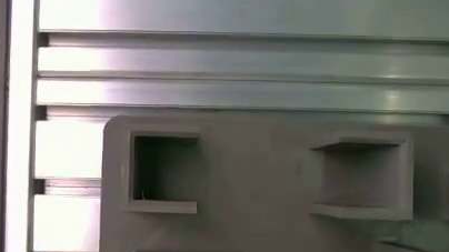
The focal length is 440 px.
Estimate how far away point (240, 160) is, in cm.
23.0
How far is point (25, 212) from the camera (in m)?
0.237
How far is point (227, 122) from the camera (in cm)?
23.0
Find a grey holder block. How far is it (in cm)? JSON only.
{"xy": [367, 165], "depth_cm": 22.2}
